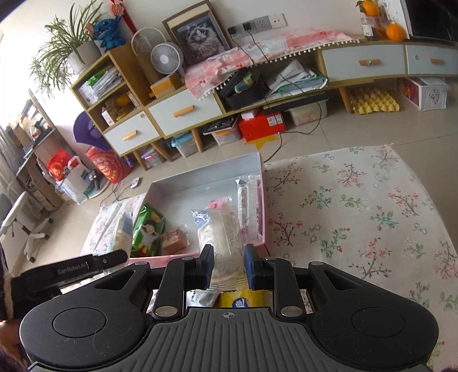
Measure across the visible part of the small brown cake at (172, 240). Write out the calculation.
Physical span ≈ 4.6 cm
Opposite edges: (161, 242), (188, 238)
Apparent span = √((188 - 161)² + (242 - 238)²) = 27 px
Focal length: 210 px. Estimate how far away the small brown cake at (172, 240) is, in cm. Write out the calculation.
Depth = focal length · physical span / apparent span = 210 · 4.6 / 27 = 35.8 cm
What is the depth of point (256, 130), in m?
1.05
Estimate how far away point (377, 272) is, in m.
0.20
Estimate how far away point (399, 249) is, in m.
0.20
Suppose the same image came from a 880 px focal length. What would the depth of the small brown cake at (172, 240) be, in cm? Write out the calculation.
Depth = focal length · physical span / apparent span = 880 · 4.6 / 27 = 149.9 cm
